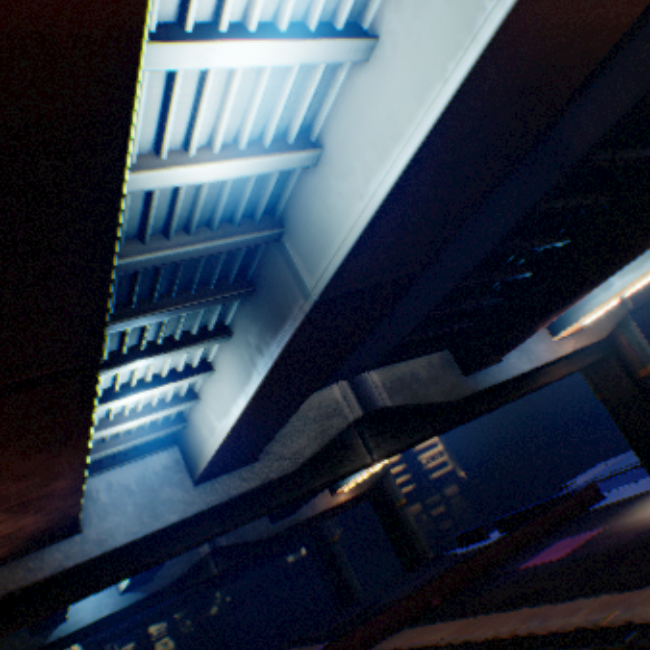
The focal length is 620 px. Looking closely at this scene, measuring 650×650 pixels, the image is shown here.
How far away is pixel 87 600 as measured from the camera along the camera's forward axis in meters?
38.0

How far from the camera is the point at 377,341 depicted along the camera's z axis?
71.9 ft

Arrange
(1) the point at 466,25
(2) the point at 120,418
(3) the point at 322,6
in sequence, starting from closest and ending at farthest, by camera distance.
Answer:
(1) the point at 466,25, (3) the point at 322,6, (2) the point at 120,418

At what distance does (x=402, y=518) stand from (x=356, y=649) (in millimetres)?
25400

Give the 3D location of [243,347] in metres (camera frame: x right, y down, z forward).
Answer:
(-1.66, 0.48, 12.45)

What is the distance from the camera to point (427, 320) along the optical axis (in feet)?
69.9

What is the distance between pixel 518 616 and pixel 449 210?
14.3 meters

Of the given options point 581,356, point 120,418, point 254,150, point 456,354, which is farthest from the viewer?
point 581,356

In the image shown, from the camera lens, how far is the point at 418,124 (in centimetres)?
690

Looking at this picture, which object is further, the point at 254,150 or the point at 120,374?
the point at 120,374

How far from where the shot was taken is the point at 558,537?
90.7ft

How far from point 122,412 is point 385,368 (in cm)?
1063

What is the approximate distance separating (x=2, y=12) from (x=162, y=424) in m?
14.1

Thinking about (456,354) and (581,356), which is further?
(581,356)

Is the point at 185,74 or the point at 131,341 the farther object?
the point at 131,341

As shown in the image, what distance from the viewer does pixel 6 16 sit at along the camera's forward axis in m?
3.57

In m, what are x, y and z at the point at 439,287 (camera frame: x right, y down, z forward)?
(3.43, -1.08, 18.60)

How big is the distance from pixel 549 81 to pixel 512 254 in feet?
39.0

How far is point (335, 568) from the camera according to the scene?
201 feet

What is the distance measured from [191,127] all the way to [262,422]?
9146 mm

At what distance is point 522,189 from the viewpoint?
15.3 meters

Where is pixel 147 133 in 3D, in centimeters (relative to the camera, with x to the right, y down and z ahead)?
(-205, -218, 719)

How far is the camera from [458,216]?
368 inches
